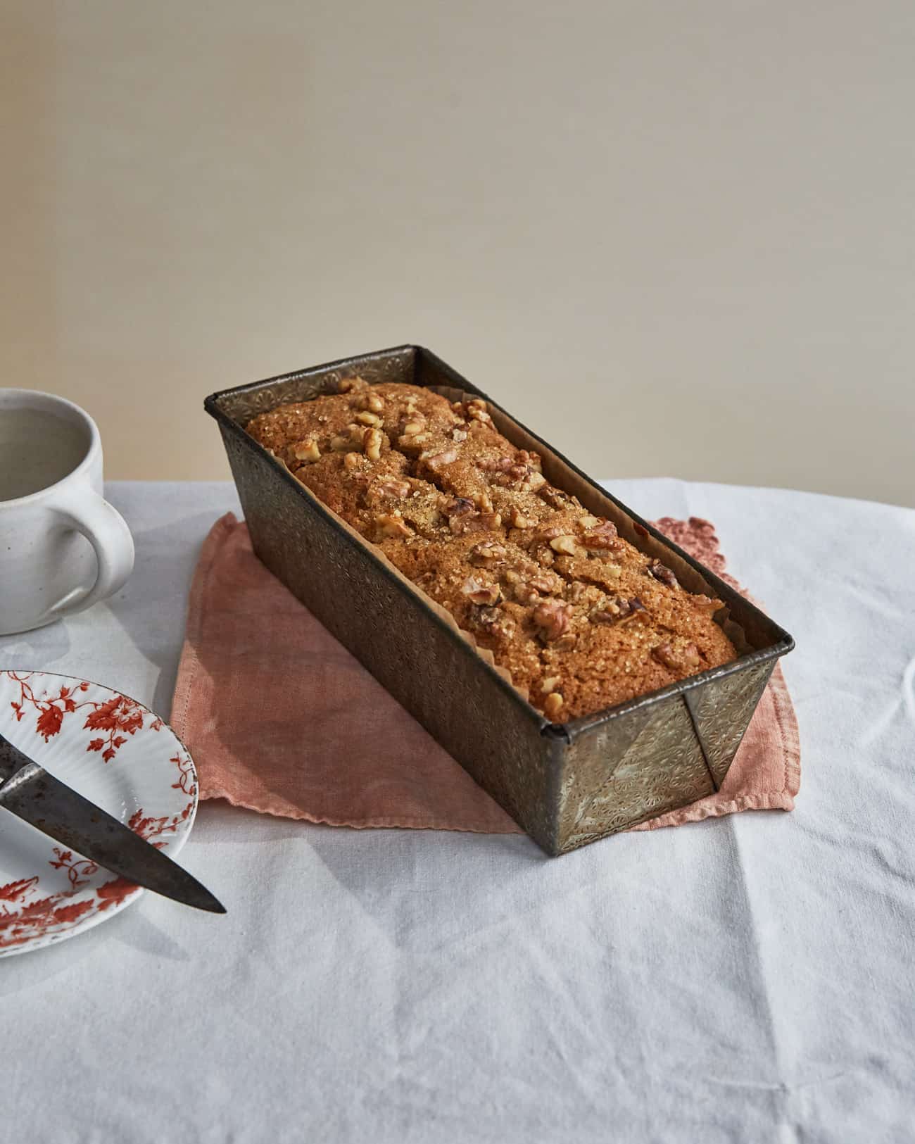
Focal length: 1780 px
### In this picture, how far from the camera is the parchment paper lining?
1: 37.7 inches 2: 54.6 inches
1

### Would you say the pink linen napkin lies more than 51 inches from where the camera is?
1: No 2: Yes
1

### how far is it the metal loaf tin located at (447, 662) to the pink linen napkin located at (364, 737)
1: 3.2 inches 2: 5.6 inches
1

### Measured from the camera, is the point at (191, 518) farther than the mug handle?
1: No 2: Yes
2

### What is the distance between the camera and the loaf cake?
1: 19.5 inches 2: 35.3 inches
2

